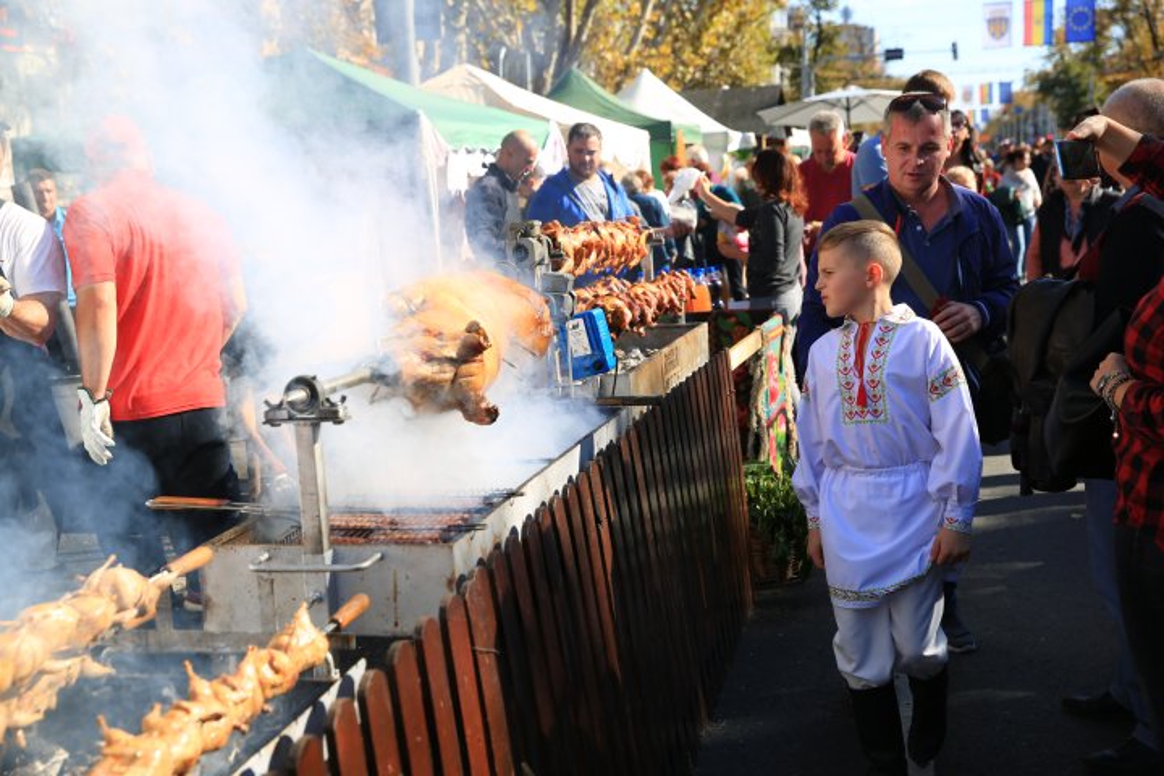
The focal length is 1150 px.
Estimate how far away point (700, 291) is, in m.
8.234
